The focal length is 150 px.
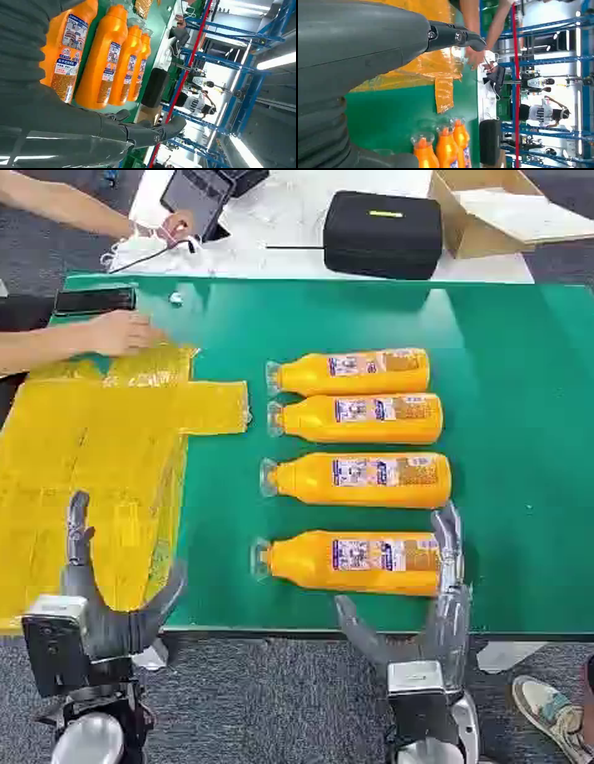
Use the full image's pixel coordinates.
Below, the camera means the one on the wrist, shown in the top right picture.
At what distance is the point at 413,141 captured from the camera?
1.294ft

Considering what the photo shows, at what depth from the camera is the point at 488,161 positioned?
85.9 centimetres

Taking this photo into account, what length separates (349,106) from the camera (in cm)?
27.7

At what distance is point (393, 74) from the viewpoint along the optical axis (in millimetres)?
366

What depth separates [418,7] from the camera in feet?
1.601

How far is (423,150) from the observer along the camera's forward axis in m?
0.383
